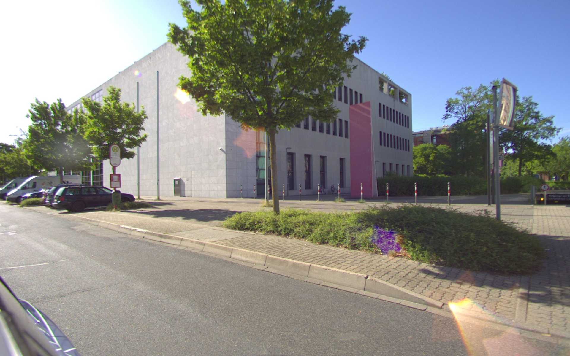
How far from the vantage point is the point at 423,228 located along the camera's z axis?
5.56 m

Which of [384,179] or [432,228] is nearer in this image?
[432,228]

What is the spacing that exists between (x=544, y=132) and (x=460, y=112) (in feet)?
39.3

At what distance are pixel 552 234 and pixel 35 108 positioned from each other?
101 ft

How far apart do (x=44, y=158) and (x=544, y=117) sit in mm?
63749

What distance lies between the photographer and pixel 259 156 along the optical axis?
87.9ft

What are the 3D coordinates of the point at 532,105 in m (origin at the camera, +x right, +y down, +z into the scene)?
(41.26, -11.33, 48.46)

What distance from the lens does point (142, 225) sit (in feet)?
33.5

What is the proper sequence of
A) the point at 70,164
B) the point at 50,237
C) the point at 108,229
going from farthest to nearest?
the point at 70,164
the point at 108,229
the point at 50,237

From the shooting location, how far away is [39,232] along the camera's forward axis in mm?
9723

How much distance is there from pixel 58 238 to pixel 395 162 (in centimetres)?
5159

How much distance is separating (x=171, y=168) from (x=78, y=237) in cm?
2133

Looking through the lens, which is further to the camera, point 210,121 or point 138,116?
point 210,121

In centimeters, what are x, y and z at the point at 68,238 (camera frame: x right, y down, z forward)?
(-625, 175, 873)

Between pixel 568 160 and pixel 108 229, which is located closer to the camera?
pixel 108 229

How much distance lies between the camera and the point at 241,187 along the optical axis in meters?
25.0

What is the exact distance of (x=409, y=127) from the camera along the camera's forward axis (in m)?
58.8

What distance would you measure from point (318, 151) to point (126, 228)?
1044 inches

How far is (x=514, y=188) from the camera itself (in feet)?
124

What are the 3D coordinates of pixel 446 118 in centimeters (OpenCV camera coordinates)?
(2682, -919, 4797)

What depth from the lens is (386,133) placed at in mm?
49835

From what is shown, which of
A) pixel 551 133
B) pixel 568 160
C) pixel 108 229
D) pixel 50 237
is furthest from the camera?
pixel 568 160

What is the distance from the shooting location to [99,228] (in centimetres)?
1099
